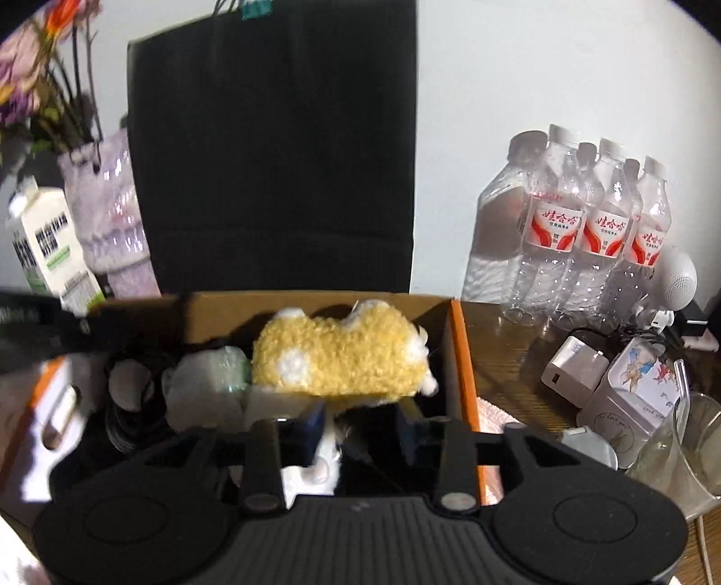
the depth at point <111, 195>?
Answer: 24.5cm
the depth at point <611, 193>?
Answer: 25.8cm
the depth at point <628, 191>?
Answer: 25.0cm
